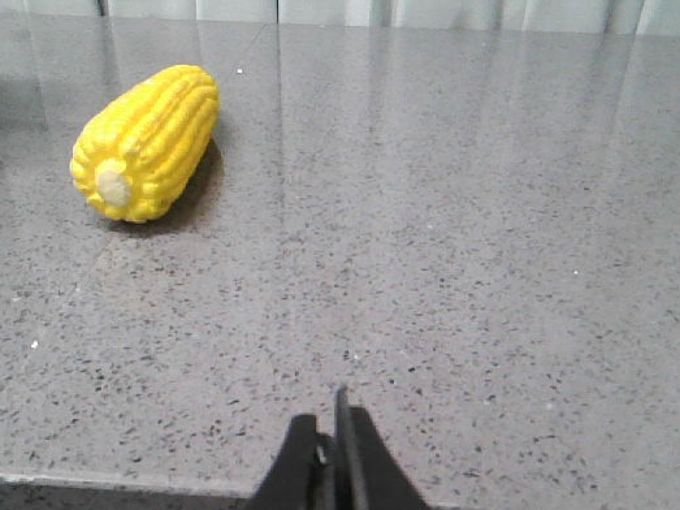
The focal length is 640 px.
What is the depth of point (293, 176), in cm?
36.1
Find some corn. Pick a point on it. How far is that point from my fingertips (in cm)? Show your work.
Where the fingertips would meet: pixel (336, 461), depth ≈ 11.7 cm
Corn: pixel (150, 142), depth ≈ 28.6 cm
Ahead = object depth − fingertip depth = 28.6 − 11.7 = 16.9 cm
Right of the fingertips ≈ -7.8 cm
Down from the fingertips ≈ -9.6 cm
Total distance = √(ahead² + right² + down²) = √(16.9² + (-7.8)² + (-9.6)²) = 20.9 cm
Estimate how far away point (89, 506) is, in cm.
18.3
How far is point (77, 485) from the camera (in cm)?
17.9
